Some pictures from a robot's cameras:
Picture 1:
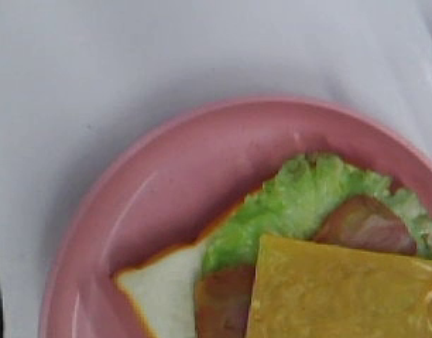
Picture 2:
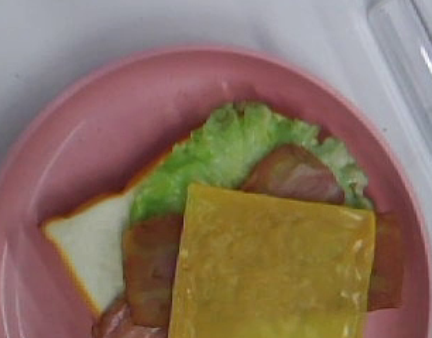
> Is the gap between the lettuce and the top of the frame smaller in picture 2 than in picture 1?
yes
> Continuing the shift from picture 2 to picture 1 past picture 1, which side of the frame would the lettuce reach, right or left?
right
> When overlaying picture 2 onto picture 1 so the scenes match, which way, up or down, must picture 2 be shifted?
down
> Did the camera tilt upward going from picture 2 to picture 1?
yes
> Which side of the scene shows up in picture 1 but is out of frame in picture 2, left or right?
left
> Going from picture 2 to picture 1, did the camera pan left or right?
left
